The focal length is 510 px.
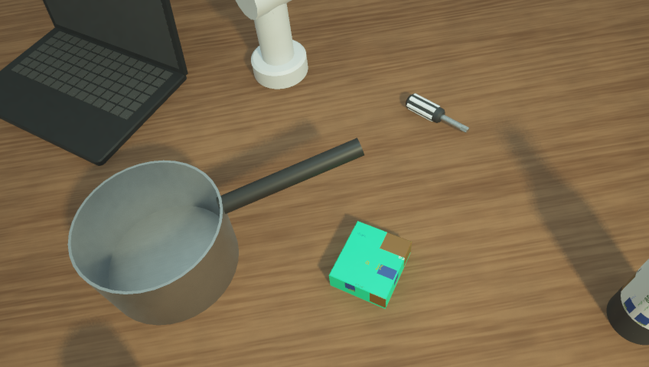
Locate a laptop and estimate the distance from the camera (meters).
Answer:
(95,74), 0.834 meters

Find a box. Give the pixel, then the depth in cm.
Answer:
(370, 264), 58.2 cm

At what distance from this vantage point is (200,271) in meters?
0.54

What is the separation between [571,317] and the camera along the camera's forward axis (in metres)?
0.56

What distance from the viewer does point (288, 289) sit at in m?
0.60

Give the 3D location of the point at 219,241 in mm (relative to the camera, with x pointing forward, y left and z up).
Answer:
(551, 114, -62)

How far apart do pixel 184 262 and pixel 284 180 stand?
6.89 inches

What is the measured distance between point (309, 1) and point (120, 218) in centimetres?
52.4

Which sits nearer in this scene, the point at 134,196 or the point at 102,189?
the point at 102,189

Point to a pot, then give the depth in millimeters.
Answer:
(171, 233), 656 millimeters

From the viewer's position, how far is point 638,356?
0.53 m

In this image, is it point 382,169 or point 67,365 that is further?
point 382,169

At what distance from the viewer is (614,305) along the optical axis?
0.54 metres

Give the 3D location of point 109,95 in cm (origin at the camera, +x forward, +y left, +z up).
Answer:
(80.2, 33.8, 13.8)

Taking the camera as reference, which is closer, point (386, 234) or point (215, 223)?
point (386, 234)

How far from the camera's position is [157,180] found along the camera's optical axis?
0.63 metres

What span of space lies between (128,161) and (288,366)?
1.256ft

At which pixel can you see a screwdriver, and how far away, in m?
[432, 112], 0.721 m

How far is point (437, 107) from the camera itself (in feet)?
2.37

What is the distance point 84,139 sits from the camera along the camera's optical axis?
0.75 m

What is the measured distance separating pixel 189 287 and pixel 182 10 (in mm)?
598
